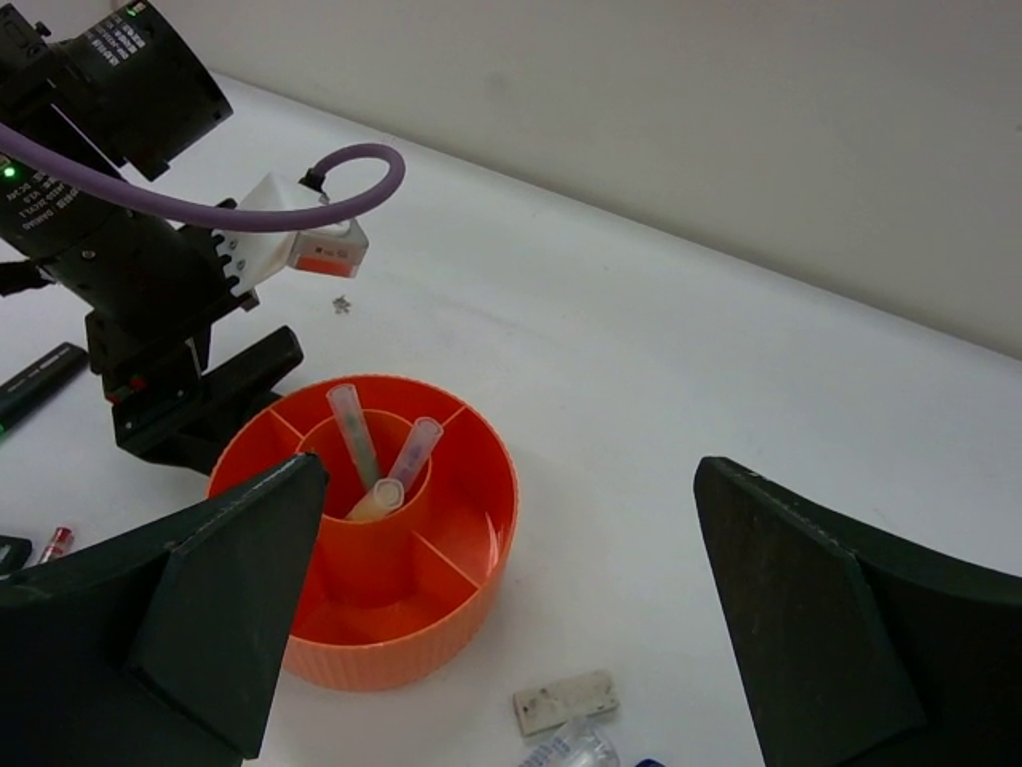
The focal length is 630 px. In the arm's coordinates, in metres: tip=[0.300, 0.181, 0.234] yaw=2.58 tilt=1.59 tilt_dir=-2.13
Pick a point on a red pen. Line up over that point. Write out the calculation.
Red pen: at (61, 534)
Going straight down, the gripper lands at: (457, 724)
Gap right in the picture ≈ -0.234 m
Gap up in the picture ≈ 0.087 m
Picture right, in the arm's axes = (cos(yaw), sin(yaw)) = (cos(2.58), sin(2.58)) = (-0.846, 0.533)
Picture up, in the arm's axes = (-sin(yaw), cos(yaw)) = (-0.533, -0.846)
Move = gap right × picture right + gap up × picture up = -0.234 × (-0.846, 0.533) + 0.087 × (-0.533, -0.846) = (0.152, -0.198) m
New position = tip + move = (0.300, 0.181) + (0.152, -0.198) = (0.452, -0.017) m
Length of the move = √(0.152² + (-0.198)²) = 0.250 m
Lined up to begin with (within 0.02 m)? 0.250 ≥ 0.02, so no
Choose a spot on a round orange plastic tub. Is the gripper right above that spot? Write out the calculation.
Round orange plastic tub: at (400, 592)
Going straight down, the gripper lands at: (457, 724)
Gap right in the picture ≈ -0.035 m
Gap up in the picture ≈ 0.051 m
Picture right, in the arm's axes = (cos(yaw), sin(yaw)) = (cos(2.58), sin(2.58)) = (-0.846, 0.533)
Picture up, in the arm's axes = (-sin(yaw), cos(yaw)) = (-0.533, -0.846)
Move = gap right × picture right + gap up × picture up = -0.035 × (-0.846, 0.533) + 0.051 × (-0.533, -0.846) = (0.002, -0.062) m
New position = tip + move = (0.300, 0.181) + (0.002, -0.062) = (0.302, 0.119) m
Length of the move = √(0.002² + (-0.062)²) = 0.062 m
Lined up (within 0.02 m)? 0.062 ≥ 0.02, so no
